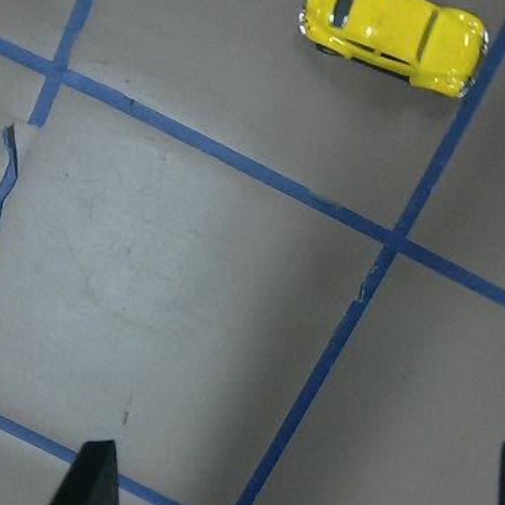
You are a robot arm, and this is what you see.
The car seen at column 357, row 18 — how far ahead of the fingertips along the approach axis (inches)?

About 8.4 inches, forward only.

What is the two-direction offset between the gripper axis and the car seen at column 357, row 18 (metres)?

You'd move 0.046 metres right and 0.158 metres up.

